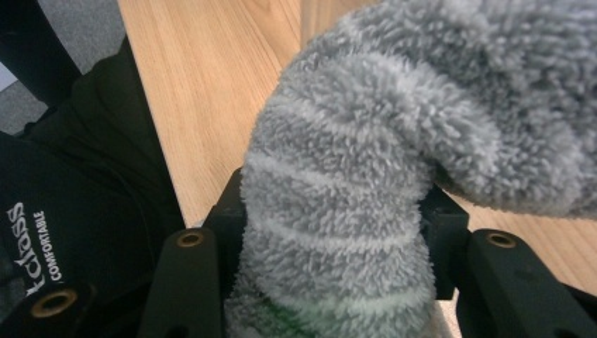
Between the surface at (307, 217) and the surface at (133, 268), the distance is 203 mm.
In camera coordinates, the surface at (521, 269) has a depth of 59 mm.
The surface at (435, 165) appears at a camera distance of 71 mm.
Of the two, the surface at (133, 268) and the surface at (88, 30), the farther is the surface at (88, 30).
